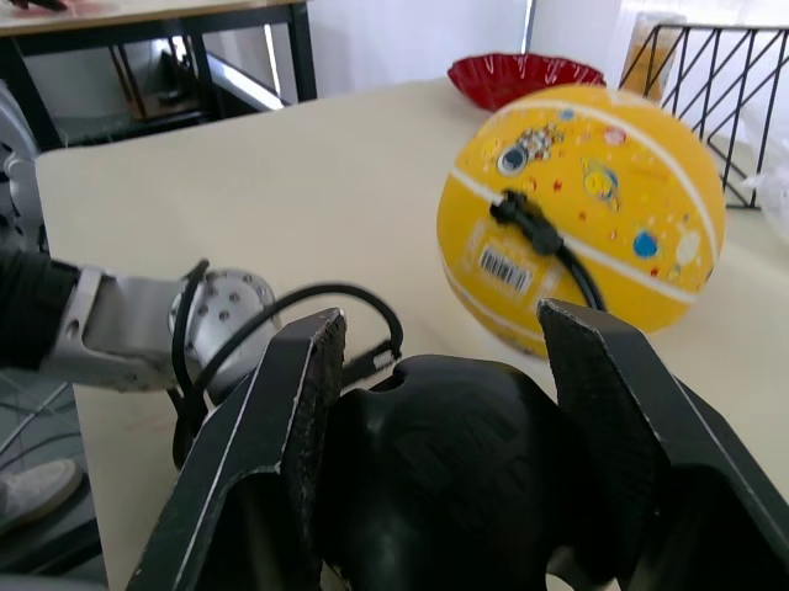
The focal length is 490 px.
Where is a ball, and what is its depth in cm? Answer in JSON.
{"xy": [623, 179], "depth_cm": 23.3}
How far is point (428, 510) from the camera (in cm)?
6.3
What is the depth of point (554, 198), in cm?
23.9
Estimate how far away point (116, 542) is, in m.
0.26
